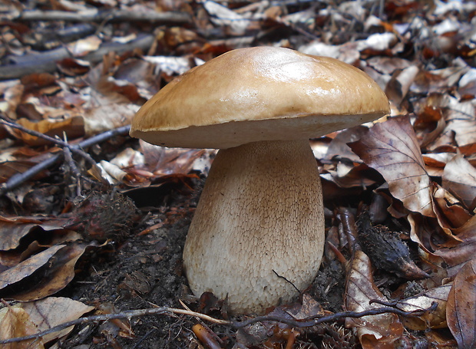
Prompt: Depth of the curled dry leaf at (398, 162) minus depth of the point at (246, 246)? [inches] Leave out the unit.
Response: 1.0

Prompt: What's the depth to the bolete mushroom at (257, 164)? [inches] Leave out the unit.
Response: 6.5

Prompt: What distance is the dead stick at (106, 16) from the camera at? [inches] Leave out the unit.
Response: 18.8

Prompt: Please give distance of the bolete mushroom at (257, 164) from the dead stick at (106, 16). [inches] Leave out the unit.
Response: 15.9

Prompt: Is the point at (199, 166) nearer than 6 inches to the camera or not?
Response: Nope

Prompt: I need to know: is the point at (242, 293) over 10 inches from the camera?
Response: Nope

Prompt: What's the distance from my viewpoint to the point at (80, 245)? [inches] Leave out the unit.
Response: 7.4

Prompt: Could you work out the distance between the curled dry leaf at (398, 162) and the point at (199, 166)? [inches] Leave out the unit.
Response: 4.8

